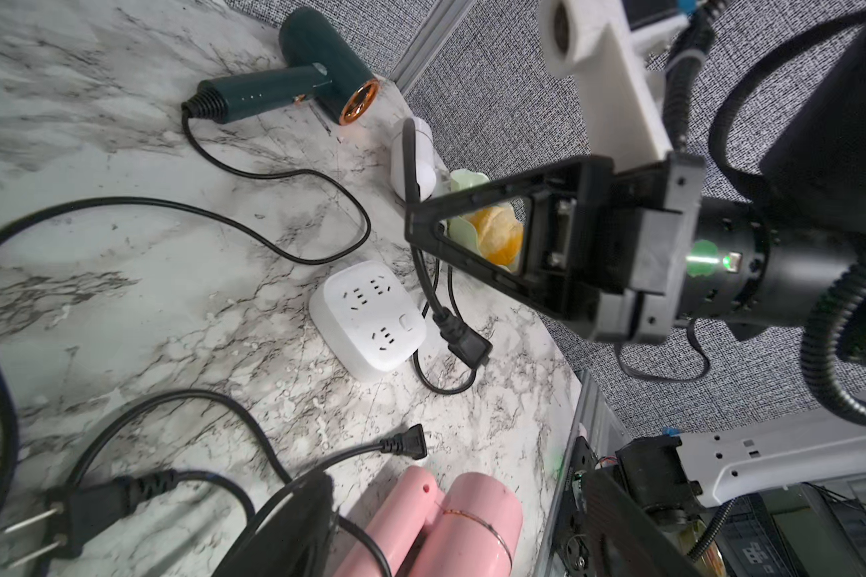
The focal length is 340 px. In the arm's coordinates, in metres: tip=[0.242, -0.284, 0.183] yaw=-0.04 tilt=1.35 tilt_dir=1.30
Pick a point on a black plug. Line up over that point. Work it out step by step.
Black plug: pixel (84, 510)
Going straight down, the gripper lands at: (230, 565)
Gap right in the image ≈ -0.070 m
Gap up in the image ≈ 0.009 m
Image right, in the arm's axes = (cos(yaw), sin(yaw)) = (cos(-0.04), sin(-0.04)) = (0.999, -0.040)
Image up, in the arm's axes = (-sin(yaw), cos(yaw)) = (0.040, 0.999)
Move = gap right * image right + gap up * image up = -0.070 * (0.999, -0.040) + 0.009 * (0.040, 0.999) = (-0.070, 0.012) m
Target = tip + move = (0.242, -0.284) + (-0.070, 0.012) = (0.172, -0.272) m
Length of the move = sqrt((-0.070)^2 + 0.012^2) = 0.071 m
Lined up before the move (within 0.02 m)? 0.071 >= 0.02, so no
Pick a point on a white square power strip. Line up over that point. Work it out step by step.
White square power strip: pixel (364, 312)
Going straight down, the gripper lands at: (230, 565)
Gap right in the image ≈ 0.026 m
Gap up in the image ≈ 0.167 m
Image right, in the arm's axes = (cos(yaw), sin(yaw)) = (cos(-0.04), sin(-0.04)) = (0.999, -0.040)
Image up, in the arm's axes = (-sin(yaw), cos(yaw)) = (0.040, 0.999)
Move = gap right * image right + gap up * image up = 0.026 * (0.999, -0.040) + 0.167 * (0.040, 0.999) = (0.033, 0.166) m
Target = tip + move = (0.242, -0.284) + (0.033, 0.166) = (0.275, -0.118) m
Length of the move = sqrt(0.033^2 + 0.166^2) = 0.169 m
Lined up before the move (within 0.02 m)? 0.169 >= 0.02, so no
